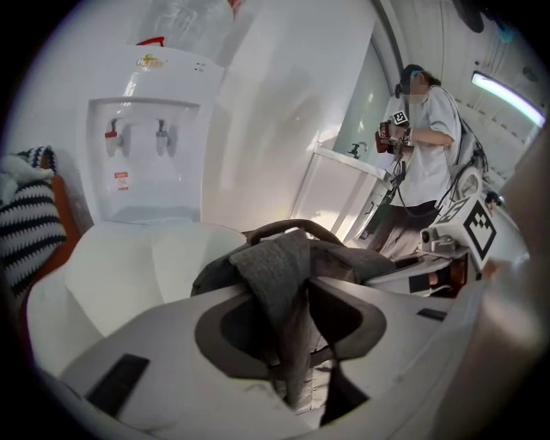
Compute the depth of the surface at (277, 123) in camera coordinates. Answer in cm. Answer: Roughly 60 centimetres from the viewpoint.
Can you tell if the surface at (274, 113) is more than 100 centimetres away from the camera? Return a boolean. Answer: False
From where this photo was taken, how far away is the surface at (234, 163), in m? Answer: Roughly 0.59 metres from the viewpoint.
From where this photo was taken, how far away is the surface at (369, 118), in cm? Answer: 131 centimetres.
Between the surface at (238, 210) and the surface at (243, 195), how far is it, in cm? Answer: It's about 10 centimetres.
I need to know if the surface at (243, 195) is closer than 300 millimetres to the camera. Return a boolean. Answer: False
